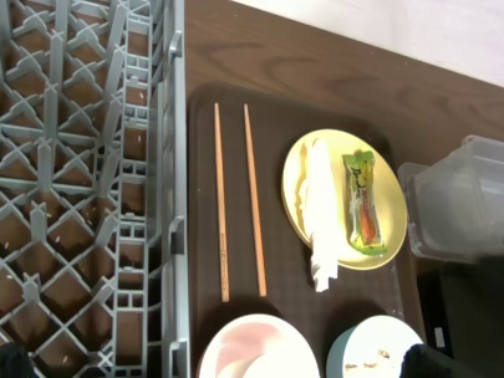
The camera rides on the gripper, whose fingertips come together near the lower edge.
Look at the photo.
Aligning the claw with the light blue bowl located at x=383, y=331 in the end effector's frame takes 19.5 cm to the right and 23.6 cm down.
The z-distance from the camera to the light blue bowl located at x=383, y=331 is 45.4 cm.
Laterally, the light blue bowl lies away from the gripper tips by 19.5 cm to the right.
